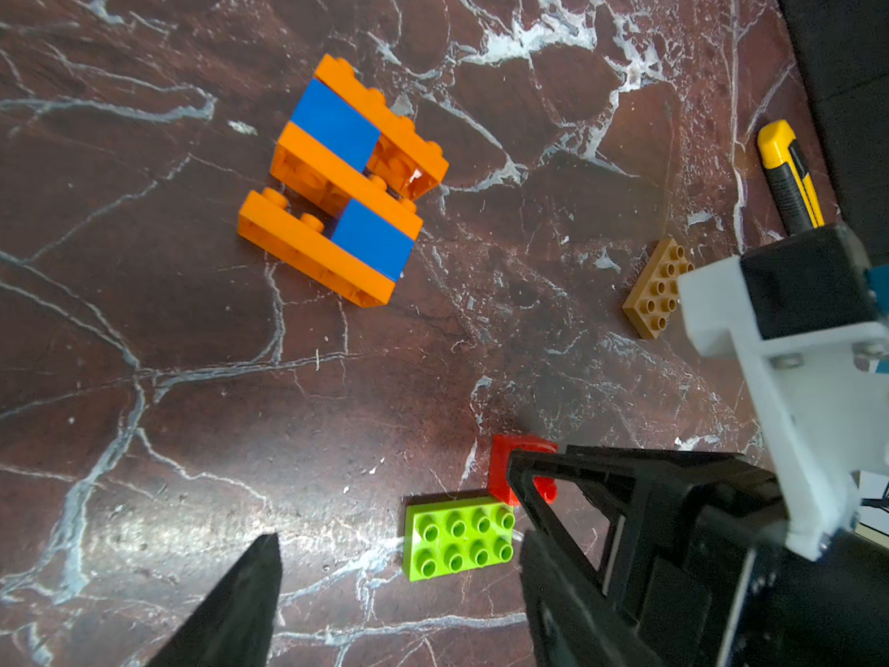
- in-plane offset from the gripper's centerline to the top orange brick at (410,163): 0 inches to the right; 3 inches up
- remaining stroke from the fingertips to the lime-green brick at (459,536): 3 inches
- lateral correction for the lime-green brick at (459,536): Right
